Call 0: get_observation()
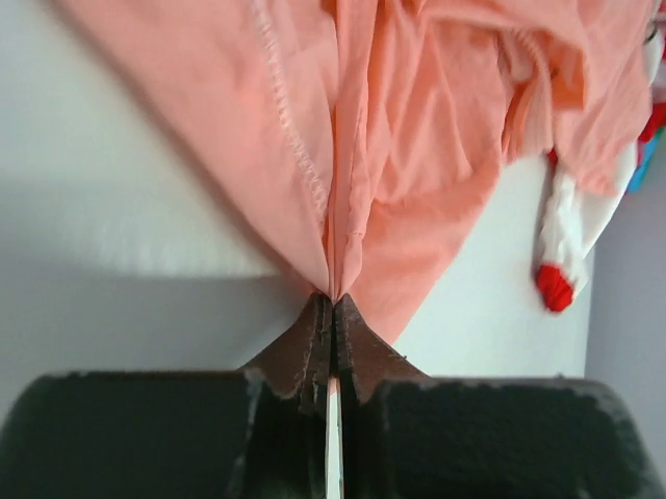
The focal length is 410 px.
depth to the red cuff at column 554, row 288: 0.363m.
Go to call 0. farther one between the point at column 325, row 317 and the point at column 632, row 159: The point at column 632, row 159.
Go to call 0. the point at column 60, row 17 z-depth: 0.091m.
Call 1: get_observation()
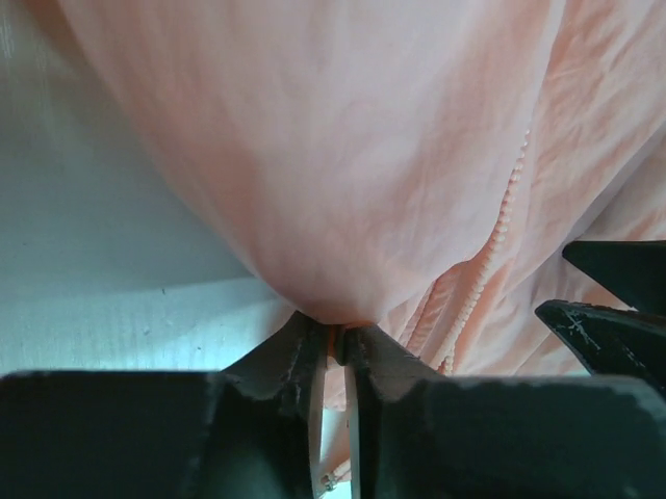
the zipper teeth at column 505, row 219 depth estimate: 0.184m.
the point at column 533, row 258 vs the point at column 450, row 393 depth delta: 0.202m.
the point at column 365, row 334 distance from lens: 0.107m.
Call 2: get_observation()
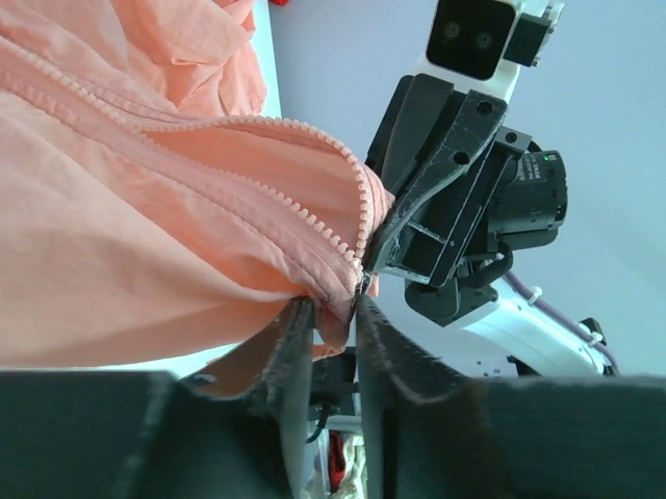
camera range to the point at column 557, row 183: 0.277m.
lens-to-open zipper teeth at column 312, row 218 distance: 0.145m.
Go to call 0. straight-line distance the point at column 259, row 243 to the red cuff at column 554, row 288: 0.319m.
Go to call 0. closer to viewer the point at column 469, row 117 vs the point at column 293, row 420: The point at column 293, row 420.
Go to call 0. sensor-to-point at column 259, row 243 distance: 0.137m.
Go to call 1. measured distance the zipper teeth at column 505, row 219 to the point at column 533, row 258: 0.068m.
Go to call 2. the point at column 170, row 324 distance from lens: 0.159m.
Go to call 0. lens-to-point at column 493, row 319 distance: 0.302m.
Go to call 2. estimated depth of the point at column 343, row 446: 0.988m.
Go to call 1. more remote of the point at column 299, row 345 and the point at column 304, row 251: The point at column 304, row 251.
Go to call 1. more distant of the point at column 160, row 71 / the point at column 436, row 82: The point at column 436, row 82.
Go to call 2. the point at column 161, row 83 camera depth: 0.359m.
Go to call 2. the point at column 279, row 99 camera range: 0.735m.
